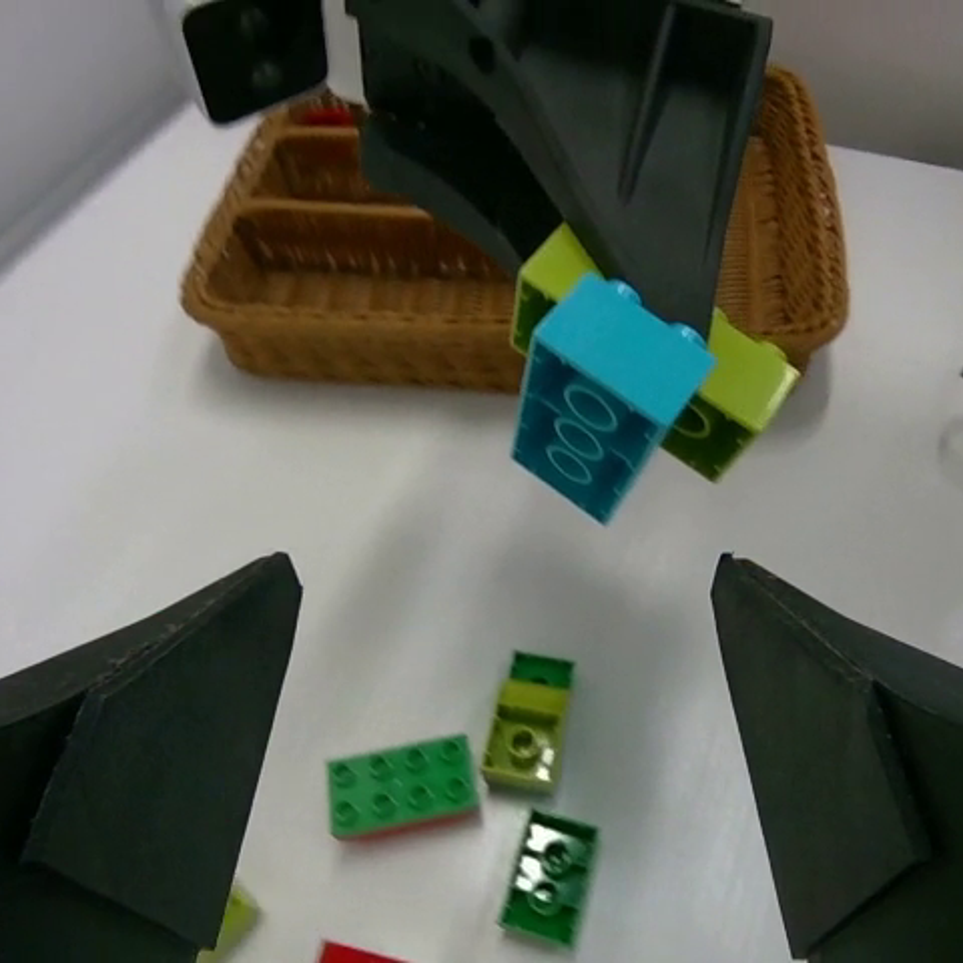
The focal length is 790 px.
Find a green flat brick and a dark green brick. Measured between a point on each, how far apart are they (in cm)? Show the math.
Green flat brick: pixel (402, 783), depth ≈ 33.8 cm
Dark green brick: pixel (550, 881), depth ≈ 31.9 cm
Difference across the image ≈ 7.2 cm
Depth difference = 33.8 − 31.9 = 1.9 cm
Distance = √(difference across the image² + depth difference²) = √(7.2² + 1.9²) = 7.4 cm
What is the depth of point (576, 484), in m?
0.194
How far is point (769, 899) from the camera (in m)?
0.332
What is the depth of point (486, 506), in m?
0.447
